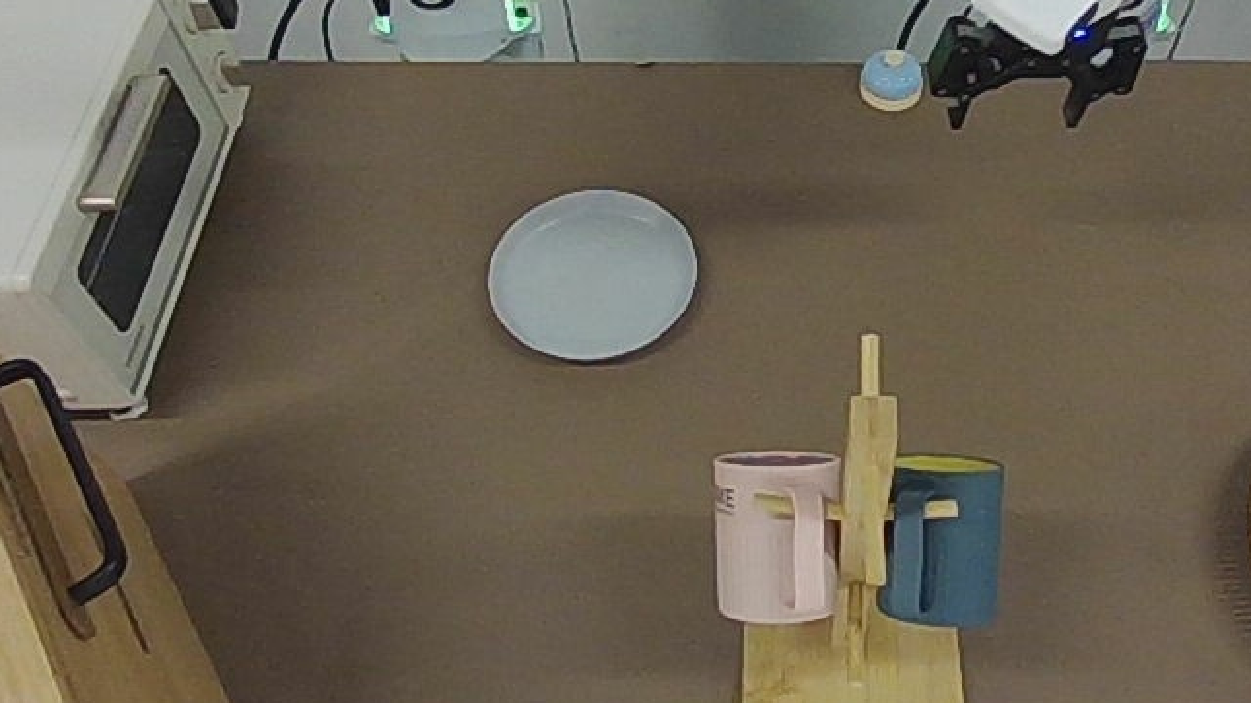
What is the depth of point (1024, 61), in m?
0.833
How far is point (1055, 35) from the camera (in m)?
0.715
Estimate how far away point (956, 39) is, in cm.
82.4
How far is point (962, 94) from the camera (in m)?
0.867
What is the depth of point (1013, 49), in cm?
83.0
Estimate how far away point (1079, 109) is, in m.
0.900
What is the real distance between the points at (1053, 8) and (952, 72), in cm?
13.6
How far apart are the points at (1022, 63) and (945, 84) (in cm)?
5.8
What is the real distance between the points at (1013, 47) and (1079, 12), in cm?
11.2
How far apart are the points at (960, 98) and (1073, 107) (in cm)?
9.9
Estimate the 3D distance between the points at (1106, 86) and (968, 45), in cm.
13.1
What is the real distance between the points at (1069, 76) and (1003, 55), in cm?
5.5
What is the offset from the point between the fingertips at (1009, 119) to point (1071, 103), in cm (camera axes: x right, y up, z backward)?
4.6, 1.1, 0.9
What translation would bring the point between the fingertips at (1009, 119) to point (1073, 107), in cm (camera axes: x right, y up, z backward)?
4.6, 0.7, 1.4
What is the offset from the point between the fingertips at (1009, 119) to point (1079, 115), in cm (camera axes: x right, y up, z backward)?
5.1, 0.1, 1.5
